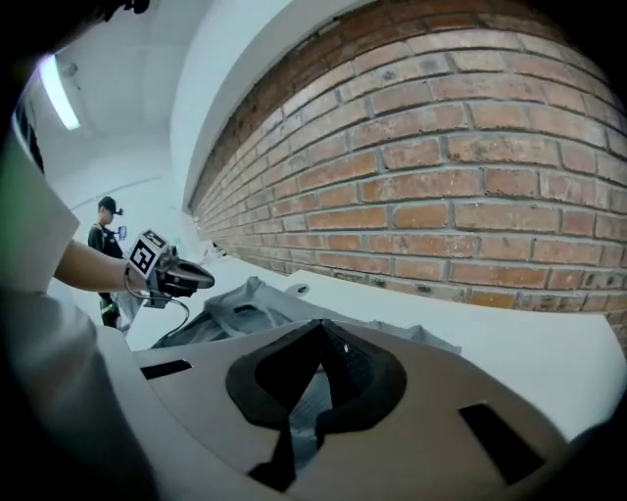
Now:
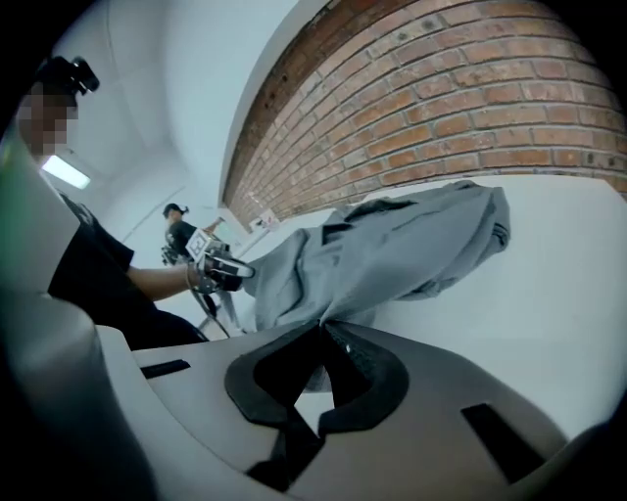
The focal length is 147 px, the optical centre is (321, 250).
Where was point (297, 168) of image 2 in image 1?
[244, 210]
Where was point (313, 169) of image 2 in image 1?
[256, 218]
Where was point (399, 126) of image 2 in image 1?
[348, 201]
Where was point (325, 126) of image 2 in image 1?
[273, 176]
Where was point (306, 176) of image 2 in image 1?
[250, 222]
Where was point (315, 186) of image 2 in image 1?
[257, 235]
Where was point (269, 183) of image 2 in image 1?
[222, 212]
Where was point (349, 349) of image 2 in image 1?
on the gripper
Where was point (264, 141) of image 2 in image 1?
[225, 168]
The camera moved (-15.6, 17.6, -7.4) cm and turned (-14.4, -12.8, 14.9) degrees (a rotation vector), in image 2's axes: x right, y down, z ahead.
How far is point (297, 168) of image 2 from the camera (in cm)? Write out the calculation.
Same point in image 1: (244, 210)
Lens distortion: too large to triangulate
Depth by eye ≈ 76.1 cm
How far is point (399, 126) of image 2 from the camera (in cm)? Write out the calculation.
Same point in image 1: (348, 201)
Lens distortion: too large to triangulate
Depth by eye ≈ 35.3 cm
